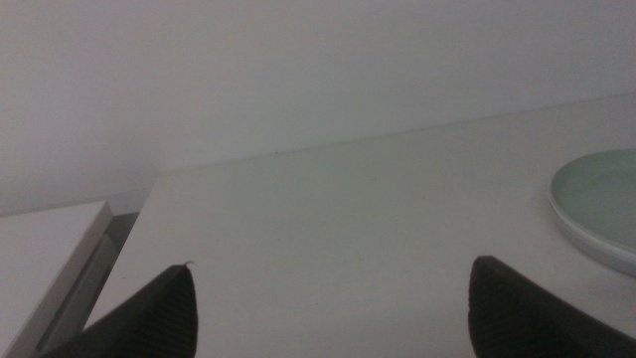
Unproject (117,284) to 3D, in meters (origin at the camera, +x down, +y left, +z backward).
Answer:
(0.102, 0.193, -0.438)

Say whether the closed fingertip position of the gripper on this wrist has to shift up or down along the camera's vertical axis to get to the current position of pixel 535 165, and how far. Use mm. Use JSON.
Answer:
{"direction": "up", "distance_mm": 47}

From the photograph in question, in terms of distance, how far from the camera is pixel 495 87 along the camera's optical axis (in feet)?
2.07

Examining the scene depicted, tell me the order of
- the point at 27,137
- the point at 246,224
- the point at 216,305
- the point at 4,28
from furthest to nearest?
1. the point at 27,137
2. the point at 4,28
3. the point at 246,224
4. the point at 216,305

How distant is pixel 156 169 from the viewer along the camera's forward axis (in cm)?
63.9

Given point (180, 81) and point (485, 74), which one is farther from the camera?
point (485, 74)

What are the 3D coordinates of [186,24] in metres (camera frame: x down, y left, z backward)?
(-0.188, 0.159, -0.549)

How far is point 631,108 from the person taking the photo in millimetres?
604

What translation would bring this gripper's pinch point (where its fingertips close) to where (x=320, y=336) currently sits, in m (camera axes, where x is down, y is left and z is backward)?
(0.088, 0.002, -0.221)

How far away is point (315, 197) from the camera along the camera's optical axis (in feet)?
1.71

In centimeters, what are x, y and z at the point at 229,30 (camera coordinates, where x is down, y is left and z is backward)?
(-18.4, 10.9, -55.7)

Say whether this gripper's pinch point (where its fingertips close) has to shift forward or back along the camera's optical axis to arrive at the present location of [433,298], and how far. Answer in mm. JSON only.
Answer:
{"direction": "forward", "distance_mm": 235}

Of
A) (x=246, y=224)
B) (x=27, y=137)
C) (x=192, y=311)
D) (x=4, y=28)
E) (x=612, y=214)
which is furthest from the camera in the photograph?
(x=27, y=137)

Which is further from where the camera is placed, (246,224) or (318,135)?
(318,135)

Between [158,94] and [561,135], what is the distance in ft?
1.69

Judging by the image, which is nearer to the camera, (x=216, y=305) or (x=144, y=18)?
(x=216, y=305)

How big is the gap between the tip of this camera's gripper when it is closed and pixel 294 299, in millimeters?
270

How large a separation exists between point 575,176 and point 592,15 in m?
0.26

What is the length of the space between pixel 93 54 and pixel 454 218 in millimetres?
465

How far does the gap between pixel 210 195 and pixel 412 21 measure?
340 mm

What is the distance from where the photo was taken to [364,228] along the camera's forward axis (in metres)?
0.45

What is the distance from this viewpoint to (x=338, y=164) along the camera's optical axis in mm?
588

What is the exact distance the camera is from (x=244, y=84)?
0.59 meters

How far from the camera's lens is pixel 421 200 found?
0.48 m

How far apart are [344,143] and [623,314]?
40.1cm

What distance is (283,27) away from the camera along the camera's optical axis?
563 mm

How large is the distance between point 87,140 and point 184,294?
57.7cm
